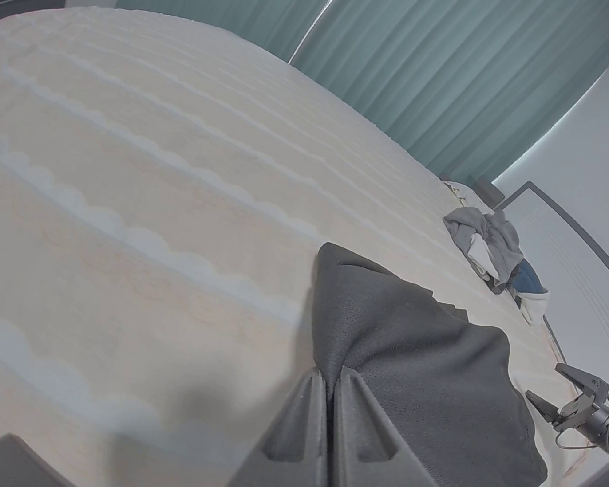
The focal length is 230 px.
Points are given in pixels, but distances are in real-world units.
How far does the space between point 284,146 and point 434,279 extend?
0.257 meters

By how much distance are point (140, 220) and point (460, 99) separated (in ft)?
5.921

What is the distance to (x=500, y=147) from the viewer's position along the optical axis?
1289 millimetres

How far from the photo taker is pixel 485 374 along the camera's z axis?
0.539 ft

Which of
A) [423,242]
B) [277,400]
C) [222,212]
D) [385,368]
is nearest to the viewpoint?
[277,400]

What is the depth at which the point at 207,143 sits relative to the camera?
19.6 cm

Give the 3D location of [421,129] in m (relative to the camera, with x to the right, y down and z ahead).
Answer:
(0.792, -0.802, 1.382)

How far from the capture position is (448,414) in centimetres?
11.7

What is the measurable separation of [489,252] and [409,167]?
1.545 feet

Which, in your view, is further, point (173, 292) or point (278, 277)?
point (278, 277)

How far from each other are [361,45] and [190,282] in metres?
1.643

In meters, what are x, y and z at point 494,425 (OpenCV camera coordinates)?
(0.165, 0.162, 0.126)

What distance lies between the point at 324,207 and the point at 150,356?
0.191m

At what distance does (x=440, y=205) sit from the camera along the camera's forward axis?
2.192ft

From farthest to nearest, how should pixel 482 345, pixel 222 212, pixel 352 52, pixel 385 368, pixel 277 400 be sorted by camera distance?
pixel 352 52
pixel 482 345
pixel 222 212
pixel 385 368
pixel 277 400

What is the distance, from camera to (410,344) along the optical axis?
0.138m

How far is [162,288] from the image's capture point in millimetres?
102

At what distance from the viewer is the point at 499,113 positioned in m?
1.135

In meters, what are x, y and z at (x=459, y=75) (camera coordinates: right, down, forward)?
(0.955, -1.099, 1.076)

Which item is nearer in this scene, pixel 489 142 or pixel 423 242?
pixel 423 242

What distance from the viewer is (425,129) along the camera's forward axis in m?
1.374

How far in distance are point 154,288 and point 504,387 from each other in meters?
0.323

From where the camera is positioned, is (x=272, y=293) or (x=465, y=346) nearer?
(x=272, y=293)
